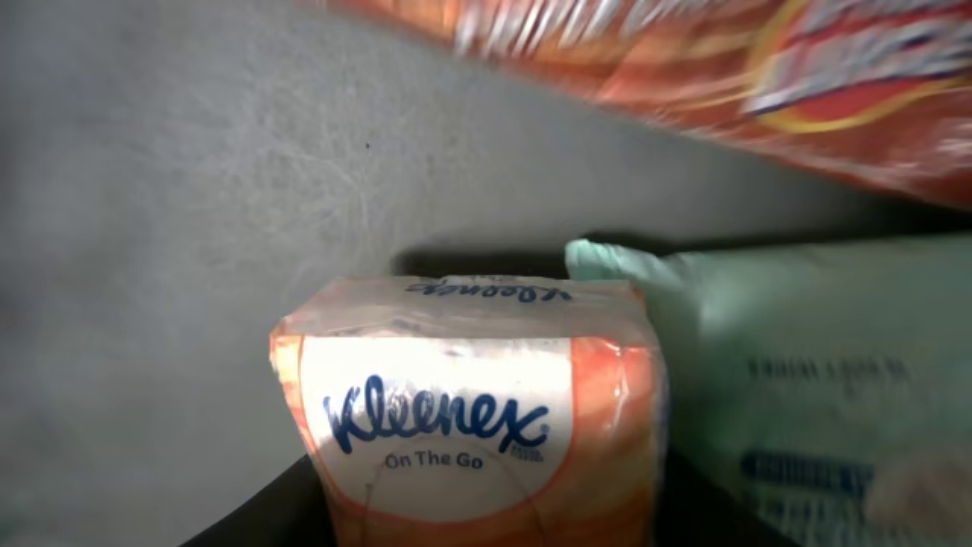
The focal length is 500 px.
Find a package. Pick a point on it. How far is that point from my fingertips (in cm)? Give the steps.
Where the fingertips would meet: at (484, 449), depth ≈ 9.5 cm
Package: at (474, 385), depth ≈ 6.1 cm
Forward = object depth − fingertip depth = 6.1 − 9.5 = -3.4 cm
Right of the fingertips ≈ -0.1 cm
Down from the fingertips ≈ -2.0 cm
Straight-line distance = √(forward² + right² + down²) = √((-3.4)² + (-0.1)² + (-2.0)²) = 3.9 cm
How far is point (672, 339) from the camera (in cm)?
8.3
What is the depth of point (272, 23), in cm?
8.6
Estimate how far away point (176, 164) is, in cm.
9.5
